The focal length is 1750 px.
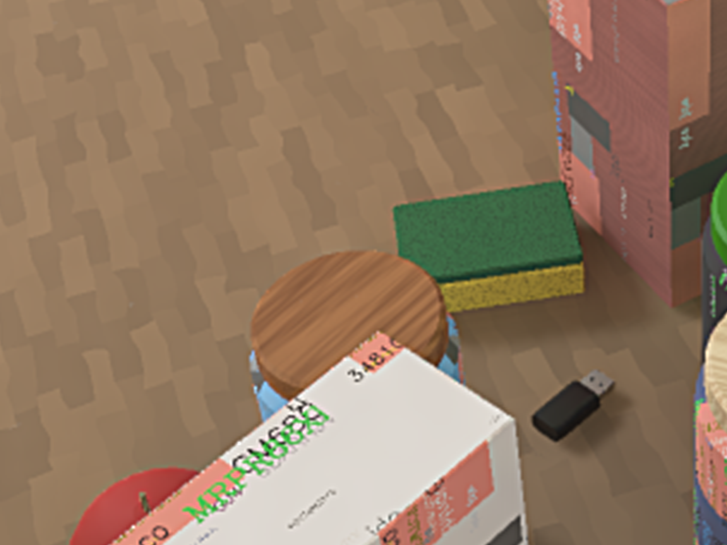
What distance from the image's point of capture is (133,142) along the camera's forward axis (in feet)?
3.15

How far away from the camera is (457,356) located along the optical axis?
64.9 cm

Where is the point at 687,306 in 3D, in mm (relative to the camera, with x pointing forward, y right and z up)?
(818, 151, -16)

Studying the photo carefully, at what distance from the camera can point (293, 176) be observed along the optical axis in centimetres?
92.3

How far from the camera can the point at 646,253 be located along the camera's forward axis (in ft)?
2.68

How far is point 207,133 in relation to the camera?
3.145 feet

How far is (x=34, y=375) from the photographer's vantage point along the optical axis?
2.764ft

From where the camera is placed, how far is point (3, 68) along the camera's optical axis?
1.03m

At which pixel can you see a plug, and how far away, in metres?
(572, 406), 0.769 metres

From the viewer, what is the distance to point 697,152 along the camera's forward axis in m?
0.76
